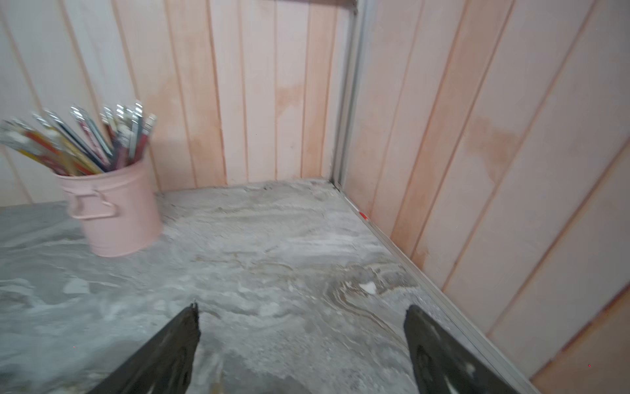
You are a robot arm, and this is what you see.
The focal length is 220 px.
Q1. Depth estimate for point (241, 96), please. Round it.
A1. 44 centimeters

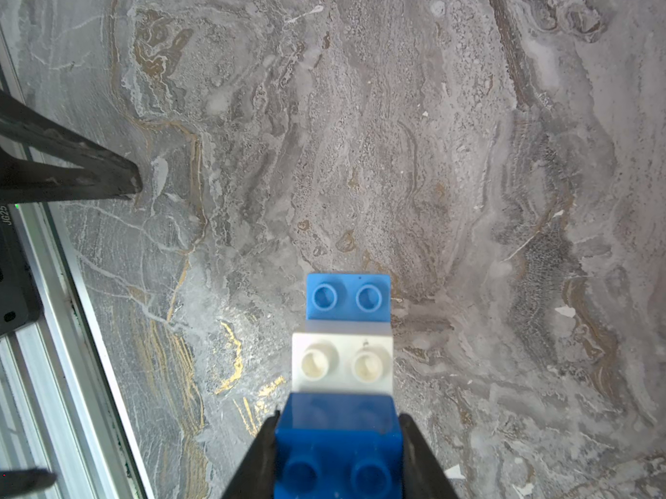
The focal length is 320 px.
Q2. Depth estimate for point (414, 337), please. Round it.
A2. 23 centimeters

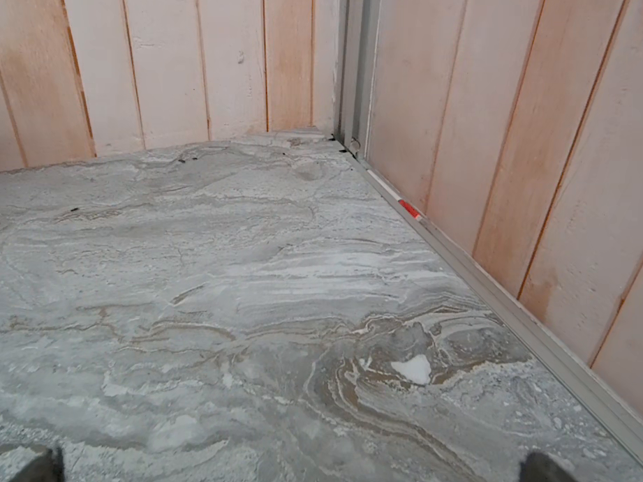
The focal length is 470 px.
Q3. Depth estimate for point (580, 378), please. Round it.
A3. 29 centimeters

